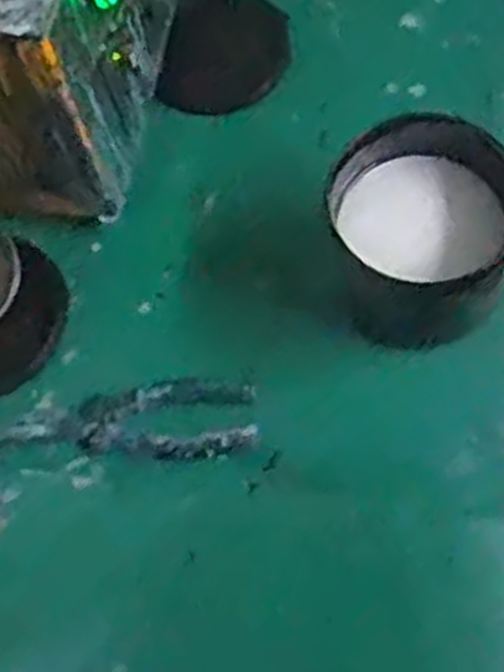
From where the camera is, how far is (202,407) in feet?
2.161

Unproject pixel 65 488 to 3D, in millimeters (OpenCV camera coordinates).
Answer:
(-119, 96, 647)

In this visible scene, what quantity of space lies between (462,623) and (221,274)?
28.7cm

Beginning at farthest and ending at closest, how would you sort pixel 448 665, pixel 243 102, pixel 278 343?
pixel 243 102 → pixel 278 343 → pixel 448 665

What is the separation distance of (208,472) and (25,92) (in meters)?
0.267

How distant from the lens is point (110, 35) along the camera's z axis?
24.59 inches

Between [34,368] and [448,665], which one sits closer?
[448,665]

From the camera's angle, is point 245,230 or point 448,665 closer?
point 448,665

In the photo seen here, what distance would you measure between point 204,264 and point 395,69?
232mm

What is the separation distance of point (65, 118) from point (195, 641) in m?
0.330

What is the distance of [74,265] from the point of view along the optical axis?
2.338 feet

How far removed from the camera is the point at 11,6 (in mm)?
514

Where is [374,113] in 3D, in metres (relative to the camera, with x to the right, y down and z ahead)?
(0.099, -0.181, 0.757)

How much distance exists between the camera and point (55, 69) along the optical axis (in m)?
0.554

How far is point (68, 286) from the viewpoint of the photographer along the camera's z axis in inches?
27.94

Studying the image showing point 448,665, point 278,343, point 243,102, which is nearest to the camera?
point 448,665

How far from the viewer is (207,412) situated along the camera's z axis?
0.656 meters

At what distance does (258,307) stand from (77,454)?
6.15 inches

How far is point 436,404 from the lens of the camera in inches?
25.10

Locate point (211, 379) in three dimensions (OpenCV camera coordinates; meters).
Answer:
(-0.027, 0.029, 0.673)

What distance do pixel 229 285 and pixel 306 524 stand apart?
0.592 feet

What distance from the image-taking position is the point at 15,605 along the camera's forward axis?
618 mm
